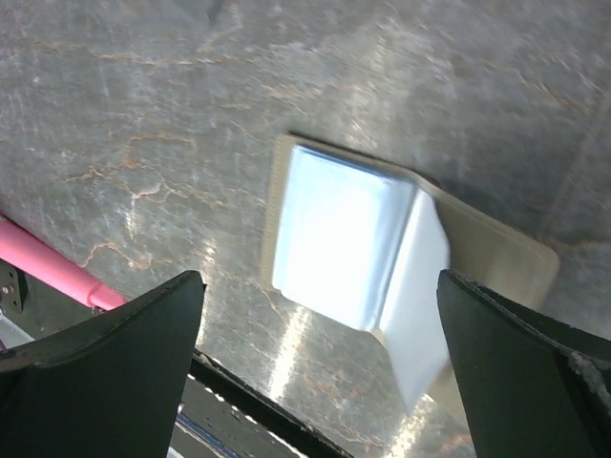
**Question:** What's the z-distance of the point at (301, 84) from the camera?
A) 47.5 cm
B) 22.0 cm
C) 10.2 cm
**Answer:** B

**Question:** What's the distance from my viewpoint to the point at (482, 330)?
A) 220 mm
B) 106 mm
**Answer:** B

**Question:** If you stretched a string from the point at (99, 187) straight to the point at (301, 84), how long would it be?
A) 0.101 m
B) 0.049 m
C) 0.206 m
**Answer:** C

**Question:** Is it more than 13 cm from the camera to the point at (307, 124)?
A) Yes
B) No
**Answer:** A

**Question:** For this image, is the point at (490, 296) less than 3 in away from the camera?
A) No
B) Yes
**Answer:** A

